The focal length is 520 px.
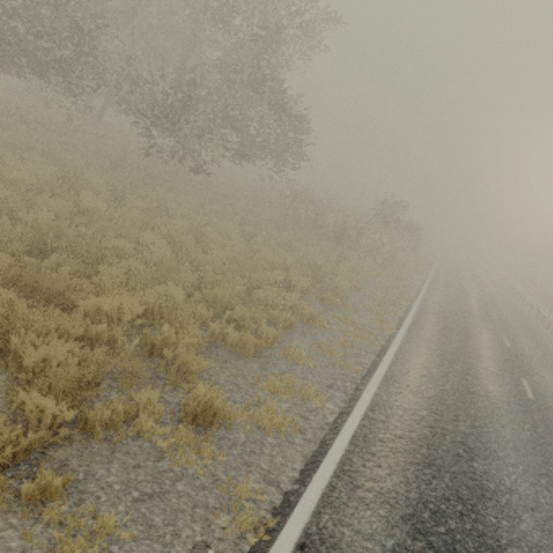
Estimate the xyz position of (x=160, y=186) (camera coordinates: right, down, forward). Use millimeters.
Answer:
(-3832, -3038, 19063)

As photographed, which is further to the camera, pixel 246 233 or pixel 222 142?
pixel 222 142

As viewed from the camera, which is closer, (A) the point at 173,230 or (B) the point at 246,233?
(A) the point at 173,230

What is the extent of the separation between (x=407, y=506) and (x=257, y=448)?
1.89 metres

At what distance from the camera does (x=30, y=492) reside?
438 centimetres

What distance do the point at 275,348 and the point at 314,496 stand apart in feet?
14.2

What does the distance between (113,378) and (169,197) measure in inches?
492

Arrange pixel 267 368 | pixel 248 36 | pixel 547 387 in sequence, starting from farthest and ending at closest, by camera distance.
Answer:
pixel 248 36 → pixel 547 387 → pixel 267 368

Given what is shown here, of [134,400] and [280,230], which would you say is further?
[280,230]

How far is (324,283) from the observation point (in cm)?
1588

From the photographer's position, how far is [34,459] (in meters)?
4.89

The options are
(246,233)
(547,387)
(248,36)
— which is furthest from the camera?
(248,36)

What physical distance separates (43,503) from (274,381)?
4040mm

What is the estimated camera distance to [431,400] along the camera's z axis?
9.33 metres

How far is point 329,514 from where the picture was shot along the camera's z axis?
16.9ft

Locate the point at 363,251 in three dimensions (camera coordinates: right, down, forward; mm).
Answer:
(4440, -1214, 25713)

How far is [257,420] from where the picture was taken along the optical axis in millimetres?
6803

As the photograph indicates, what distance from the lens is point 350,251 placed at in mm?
24202

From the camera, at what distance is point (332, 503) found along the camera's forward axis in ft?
17.6

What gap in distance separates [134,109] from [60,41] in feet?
10.7

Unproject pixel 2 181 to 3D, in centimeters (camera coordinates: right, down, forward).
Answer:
(-586, -202, 1271)

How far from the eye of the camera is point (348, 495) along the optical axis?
5591mm

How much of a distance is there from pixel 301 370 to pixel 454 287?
863 inches
